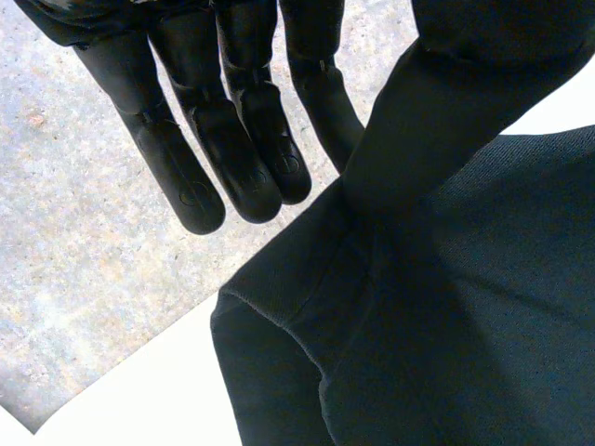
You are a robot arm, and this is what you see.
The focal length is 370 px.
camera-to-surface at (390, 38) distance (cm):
77
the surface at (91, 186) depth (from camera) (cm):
60
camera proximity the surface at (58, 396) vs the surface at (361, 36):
surface at (58, 396)
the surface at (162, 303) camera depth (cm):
66
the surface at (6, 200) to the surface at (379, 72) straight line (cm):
72
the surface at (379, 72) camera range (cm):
77
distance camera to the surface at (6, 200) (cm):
56
